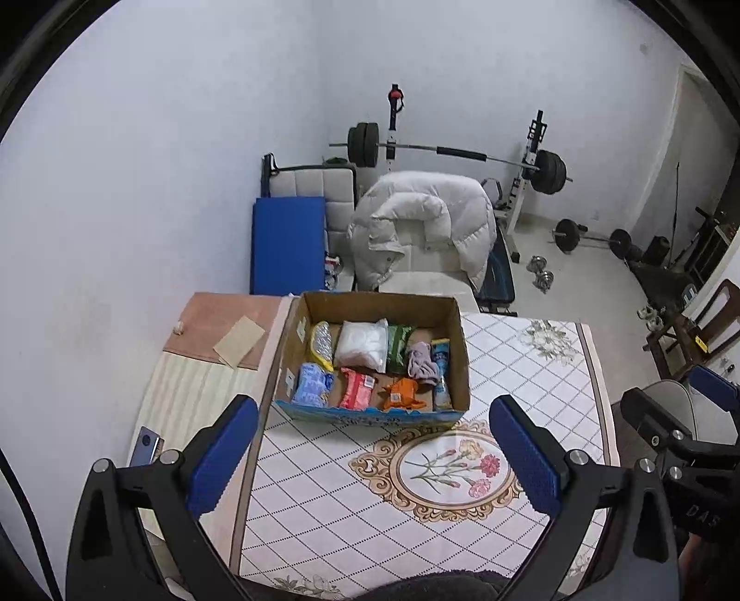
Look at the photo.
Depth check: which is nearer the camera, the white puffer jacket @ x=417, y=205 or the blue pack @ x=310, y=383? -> the blue pack
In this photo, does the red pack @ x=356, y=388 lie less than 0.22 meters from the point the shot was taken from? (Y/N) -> N
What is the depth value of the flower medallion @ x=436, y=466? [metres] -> approx. 0.471 meters
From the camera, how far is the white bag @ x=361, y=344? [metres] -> approx. 0.560 meters
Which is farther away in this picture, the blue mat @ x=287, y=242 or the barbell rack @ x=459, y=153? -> the barbell rack
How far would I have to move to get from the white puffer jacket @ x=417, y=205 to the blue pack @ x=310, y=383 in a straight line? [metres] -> approx. 0.735 meters
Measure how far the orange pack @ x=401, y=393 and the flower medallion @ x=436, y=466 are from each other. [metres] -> approx. 0.163 meters
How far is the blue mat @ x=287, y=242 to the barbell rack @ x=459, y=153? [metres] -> approx. 1.269 meters
